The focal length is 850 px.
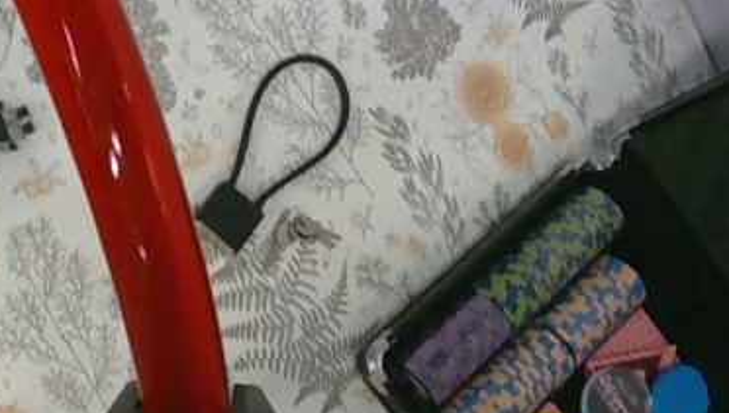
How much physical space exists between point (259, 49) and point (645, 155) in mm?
253

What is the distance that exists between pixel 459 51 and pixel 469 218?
111 millimetres

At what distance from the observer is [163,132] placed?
0.106m

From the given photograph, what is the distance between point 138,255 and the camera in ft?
0.343

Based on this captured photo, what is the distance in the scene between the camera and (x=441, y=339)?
51.4 centimetres

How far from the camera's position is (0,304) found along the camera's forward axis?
0.451 metres

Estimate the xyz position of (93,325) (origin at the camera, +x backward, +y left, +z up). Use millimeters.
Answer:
(-471, 157, -69)

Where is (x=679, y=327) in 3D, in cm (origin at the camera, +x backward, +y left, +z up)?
(-60.7, -20.4, -8.3)

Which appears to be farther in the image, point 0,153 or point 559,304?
point 559,304

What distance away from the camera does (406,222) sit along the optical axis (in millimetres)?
563

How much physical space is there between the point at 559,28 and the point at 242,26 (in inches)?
8.99

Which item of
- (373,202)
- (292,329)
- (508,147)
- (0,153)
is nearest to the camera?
(0,153)

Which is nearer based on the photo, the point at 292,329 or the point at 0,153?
the point at 0,153

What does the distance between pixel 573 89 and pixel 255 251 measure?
25.7 centimetres

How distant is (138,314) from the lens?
4.19 inches

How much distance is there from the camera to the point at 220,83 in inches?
20.68

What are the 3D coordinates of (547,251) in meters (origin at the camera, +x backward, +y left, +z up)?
(-0.548, -0.108, -0.029)

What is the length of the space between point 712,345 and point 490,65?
0.238 metres

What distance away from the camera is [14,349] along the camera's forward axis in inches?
17.73

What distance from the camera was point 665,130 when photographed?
56.7 centimetres

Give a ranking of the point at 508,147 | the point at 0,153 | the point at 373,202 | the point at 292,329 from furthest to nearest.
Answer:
the point at 508,147, the point at 373,202, the point at 292,329, the point at 0,153

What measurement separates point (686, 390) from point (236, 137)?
1.126 ft

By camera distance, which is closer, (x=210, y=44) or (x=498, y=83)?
(x=210, y=44)
